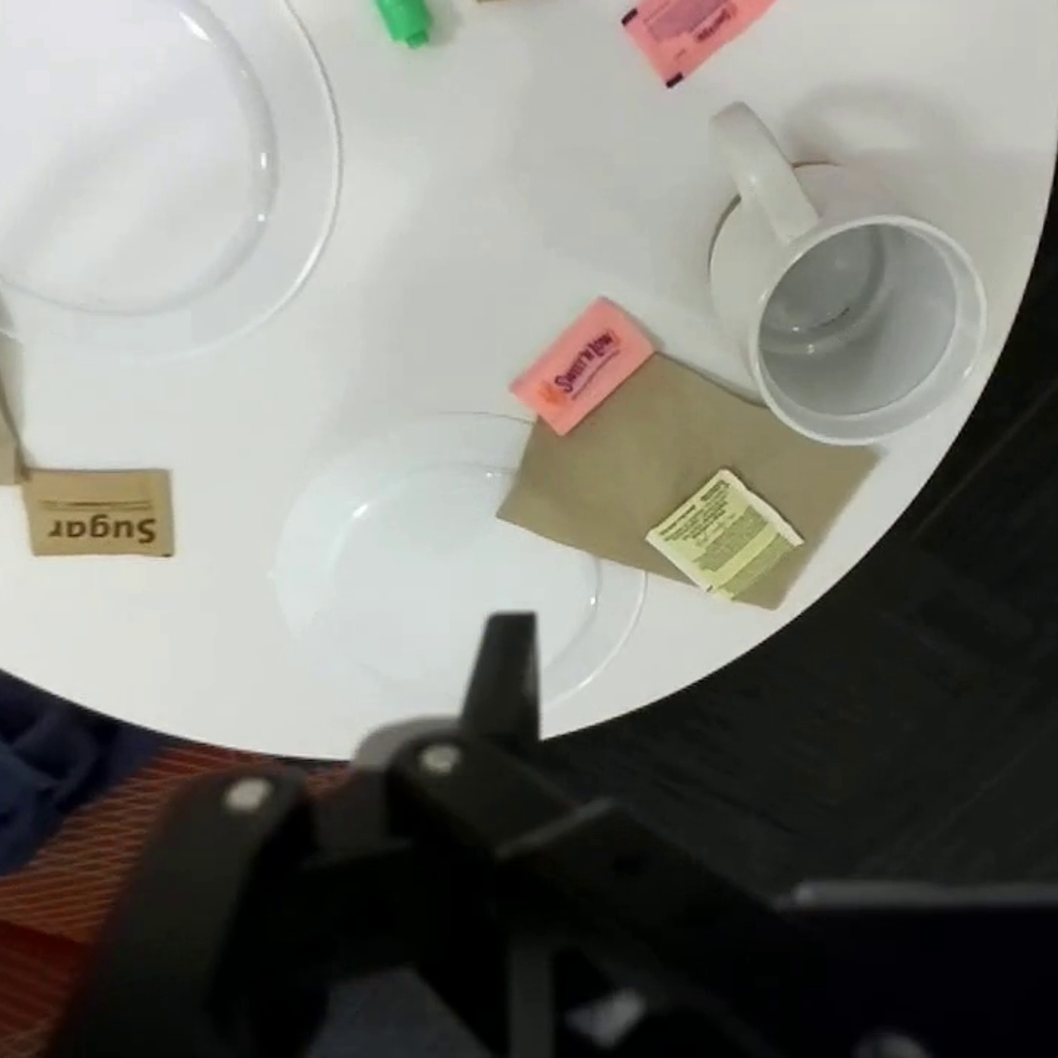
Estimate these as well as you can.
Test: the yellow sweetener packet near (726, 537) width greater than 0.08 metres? No.
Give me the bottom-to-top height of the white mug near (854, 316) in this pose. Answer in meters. Its top is 0.114 metres up.
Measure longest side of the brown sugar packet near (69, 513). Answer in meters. I'd guess 0.064 metres.
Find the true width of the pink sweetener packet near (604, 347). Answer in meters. Approximately 0.034 metres.
